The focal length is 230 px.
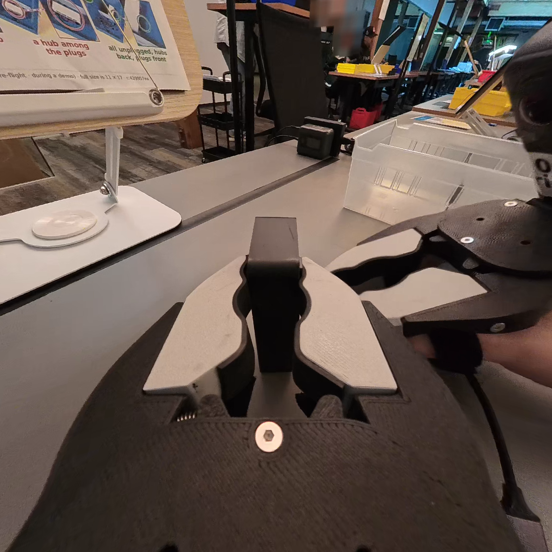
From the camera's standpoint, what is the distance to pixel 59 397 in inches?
6.06

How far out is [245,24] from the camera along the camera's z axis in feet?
6.09

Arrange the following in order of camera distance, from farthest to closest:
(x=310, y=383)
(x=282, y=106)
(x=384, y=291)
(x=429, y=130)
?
(x=282, y=106) > (x=429, y=130) > (x=384, y=291) > (x=310, y=383)

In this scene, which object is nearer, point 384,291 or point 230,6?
point 384,291

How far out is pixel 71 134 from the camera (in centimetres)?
285.2

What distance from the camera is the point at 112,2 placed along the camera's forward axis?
185mm

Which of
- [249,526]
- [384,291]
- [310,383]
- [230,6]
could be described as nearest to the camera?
[249,526]

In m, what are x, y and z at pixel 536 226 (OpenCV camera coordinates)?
(0.137, -0.026, 0.122)

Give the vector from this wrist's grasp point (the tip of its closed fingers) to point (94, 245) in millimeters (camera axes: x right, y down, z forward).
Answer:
(-205, -26, 118)

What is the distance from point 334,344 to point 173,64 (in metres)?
0.29

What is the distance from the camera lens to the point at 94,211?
30.7cm

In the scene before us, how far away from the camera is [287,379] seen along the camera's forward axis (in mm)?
173

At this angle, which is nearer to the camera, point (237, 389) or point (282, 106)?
point (237, 389)

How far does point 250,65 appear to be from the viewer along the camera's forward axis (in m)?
2.06

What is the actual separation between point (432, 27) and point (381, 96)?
1.57 m

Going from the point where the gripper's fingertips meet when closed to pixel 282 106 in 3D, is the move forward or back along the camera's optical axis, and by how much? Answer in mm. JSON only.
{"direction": "forward", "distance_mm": 624}

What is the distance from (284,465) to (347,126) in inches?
198.40

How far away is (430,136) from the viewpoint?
41.7 cm

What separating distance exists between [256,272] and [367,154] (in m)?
0.29

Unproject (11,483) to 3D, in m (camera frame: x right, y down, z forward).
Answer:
(-0.141, 0.110, 0.123)

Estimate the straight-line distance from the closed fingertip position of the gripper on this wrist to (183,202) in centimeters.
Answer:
27.8

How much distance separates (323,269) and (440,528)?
0.09m

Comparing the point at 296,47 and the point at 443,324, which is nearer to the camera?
the point at 443,324

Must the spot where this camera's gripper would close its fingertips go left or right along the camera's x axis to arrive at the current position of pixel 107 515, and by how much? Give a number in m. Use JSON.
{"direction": "left", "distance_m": 0.029}

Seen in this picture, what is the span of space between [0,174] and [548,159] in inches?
110.62

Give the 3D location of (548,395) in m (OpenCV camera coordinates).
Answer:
(0.210, 0.092, 0.178)

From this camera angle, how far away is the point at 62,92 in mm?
169
